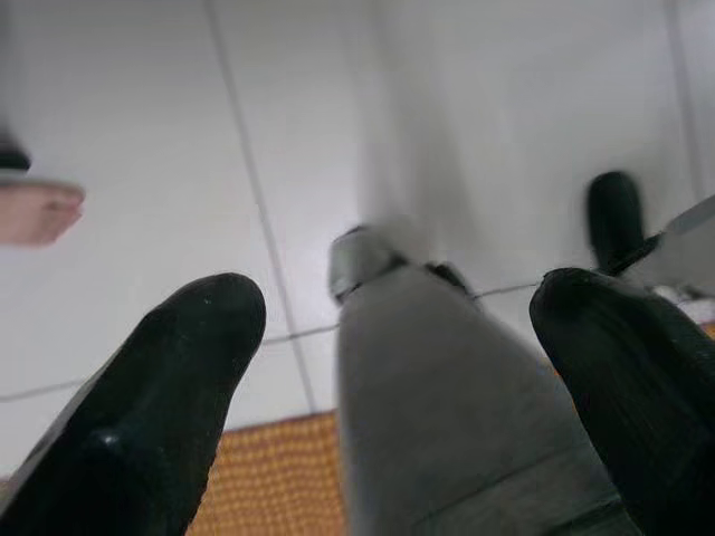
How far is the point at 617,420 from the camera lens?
7.4 centimetres

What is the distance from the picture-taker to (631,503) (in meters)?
0.072

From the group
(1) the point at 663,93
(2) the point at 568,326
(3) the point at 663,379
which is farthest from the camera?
(1) the point at 663,93

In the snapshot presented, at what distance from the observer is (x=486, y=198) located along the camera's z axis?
600 millimetres

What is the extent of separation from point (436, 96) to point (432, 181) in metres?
0.109

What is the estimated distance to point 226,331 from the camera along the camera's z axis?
85 millimetres

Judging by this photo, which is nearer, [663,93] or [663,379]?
[663,379]

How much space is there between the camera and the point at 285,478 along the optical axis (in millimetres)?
683

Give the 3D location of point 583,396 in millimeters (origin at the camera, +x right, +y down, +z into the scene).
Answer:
(41, 24, 83)

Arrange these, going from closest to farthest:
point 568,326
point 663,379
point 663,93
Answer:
point 663,379, point 568,326, point 663,93

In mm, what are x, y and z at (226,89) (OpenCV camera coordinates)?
(-183, -237, 609)

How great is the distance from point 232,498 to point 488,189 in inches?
23.59

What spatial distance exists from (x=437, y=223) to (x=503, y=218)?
8.7cm

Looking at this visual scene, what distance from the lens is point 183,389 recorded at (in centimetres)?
6.8

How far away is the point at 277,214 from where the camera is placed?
0.621 metres

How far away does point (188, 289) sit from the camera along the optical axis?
0.281 feet

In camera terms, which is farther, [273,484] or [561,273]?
[273,484]

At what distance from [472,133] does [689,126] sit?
0.274 meters

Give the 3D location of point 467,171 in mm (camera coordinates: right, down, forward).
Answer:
(138, -125, 598)

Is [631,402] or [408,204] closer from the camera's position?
[631,402]

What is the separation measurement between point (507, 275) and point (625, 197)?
0.177 metres

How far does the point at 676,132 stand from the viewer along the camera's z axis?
0.576 metres

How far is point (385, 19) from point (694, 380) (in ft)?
2.032
